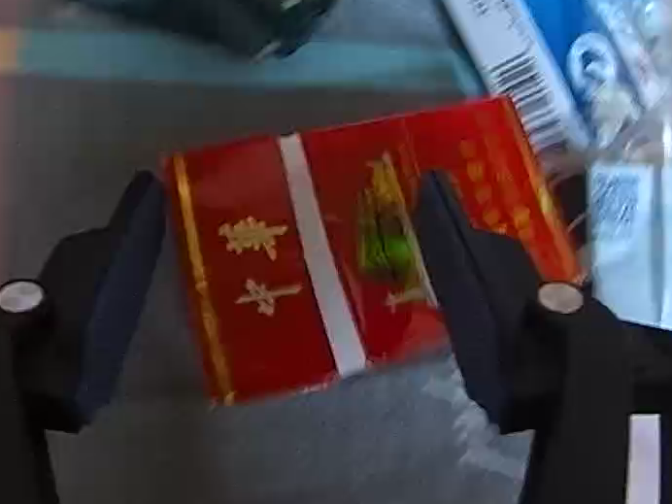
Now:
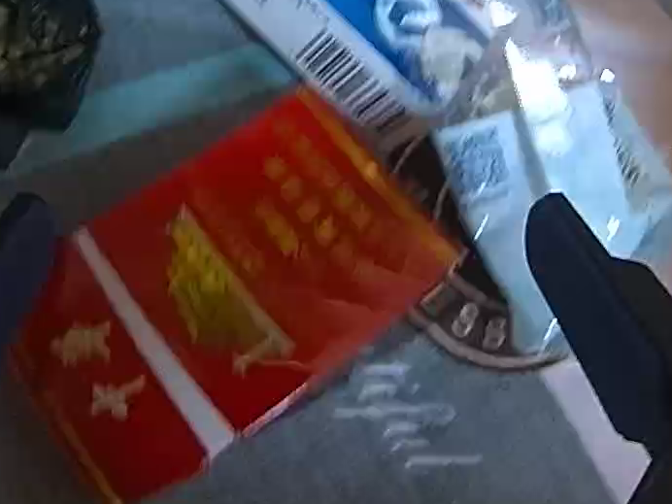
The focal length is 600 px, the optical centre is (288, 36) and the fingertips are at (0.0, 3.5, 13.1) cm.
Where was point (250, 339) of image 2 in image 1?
[407, 283]
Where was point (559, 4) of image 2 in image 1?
out of view
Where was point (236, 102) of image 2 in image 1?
[428, 90]
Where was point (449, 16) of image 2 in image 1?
[622, 77]
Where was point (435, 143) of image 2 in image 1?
[587, 175]
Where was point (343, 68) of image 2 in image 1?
[529, 90]
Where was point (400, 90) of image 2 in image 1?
[570, 123]
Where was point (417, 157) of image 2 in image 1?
[567, 184]
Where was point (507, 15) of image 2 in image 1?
[668, 92]
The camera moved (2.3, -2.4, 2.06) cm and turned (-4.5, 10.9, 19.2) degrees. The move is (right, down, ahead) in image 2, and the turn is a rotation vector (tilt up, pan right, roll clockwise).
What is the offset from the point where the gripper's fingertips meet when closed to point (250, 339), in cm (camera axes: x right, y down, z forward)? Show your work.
Same point in image 1: (407, 283)
Lens distortion: too large to triangulate
Depth by eye ≈ 10.6 cm
Right of the camera ≈ -0.7 cm
Down from the camera ≈ 5.9 cm
Offset = (right, down, depth) - fingertips = (-0.7, 5.9, 10.6) - (0.0, 3.5, 13.1) = (-0.7, 2.4, -2.5) cm
Would the fingertips close on that exact spot? maybe
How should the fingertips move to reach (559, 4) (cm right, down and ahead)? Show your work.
Same point in image 1: out of view, so can't triangulate
Depth by eye ≈ 15.7 cm
Right of the camera ≈ 7.7 cm
Down from the camera ≈ -0.9 cm
Offset = (right, down, depth) - fingertips = (7.7, -0.9, 15.7) - (0.0, 3.5, 13.1) = (7.7, -4.4, 2.6) cm
Would the fingertips close on that exact spot? no
